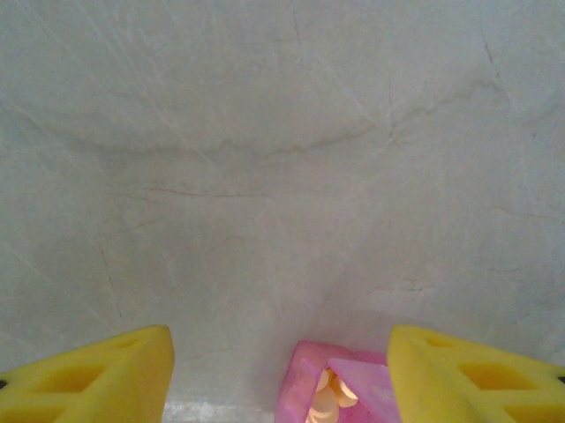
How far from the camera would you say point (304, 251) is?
0.134m

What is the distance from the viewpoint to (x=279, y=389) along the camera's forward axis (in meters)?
0.136

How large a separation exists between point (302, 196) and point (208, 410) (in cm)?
8.6

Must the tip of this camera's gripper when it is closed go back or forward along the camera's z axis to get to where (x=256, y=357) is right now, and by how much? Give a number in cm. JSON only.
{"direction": "forward", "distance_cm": 3.8}

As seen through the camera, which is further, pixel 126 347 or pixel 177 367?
pixel 177 367

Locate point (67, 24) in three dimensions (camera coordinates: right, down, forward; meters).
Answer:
(-0.059, -0.053, 0.096)

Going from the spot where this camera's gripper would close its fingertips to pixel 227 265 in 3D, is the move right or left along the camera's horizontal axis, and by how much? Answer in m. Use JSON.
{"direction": "left", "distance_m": 0.018}

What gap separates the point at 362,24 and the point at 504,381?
0.410 feet

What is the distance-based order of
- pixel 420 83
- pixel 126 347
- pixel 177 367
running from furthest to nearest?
pixel 420 83
pixel 177 367
pixel 126 347

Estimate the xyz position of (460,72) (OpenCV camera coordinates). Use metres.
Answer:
(0.082, -0.063, 0.155)

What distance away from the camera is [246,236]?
12.4cm

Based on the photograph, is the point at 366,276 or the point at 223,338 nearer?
the point at 223,338

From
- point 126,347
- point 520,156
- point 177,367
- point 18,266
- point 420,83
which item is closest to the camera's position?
point 126,347

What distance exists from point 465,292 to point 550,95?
0.374 ft

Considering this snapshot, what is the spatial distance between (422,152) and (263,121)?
75 mm

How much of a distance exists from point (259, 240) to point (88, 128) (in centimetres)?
6.5

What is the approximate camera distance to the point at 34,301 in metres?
0.100

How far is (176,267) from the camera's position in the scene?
0.378 ft

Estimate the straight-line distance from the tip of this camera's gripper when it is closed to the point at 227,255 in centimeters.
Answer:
4.0

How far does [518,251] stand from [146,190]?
0.190 meters

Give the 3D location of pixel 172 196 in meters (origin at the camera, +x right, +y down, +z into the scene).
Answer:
(-0.034, -0.005, 0.112)

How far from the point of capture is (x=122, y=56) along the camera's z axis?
0.335 ft

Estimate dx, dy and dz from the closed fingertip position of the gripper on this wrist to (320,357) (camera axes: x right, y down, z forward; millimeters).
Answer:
(15, 19, 35)

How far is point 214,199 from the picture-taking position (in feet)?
0.387

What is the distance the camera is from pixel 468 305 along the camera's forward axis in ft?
0.573

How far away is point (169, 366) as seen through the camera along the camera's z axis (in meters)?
0.091

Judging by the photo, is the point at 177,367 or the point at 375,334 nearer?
the point at 177,367
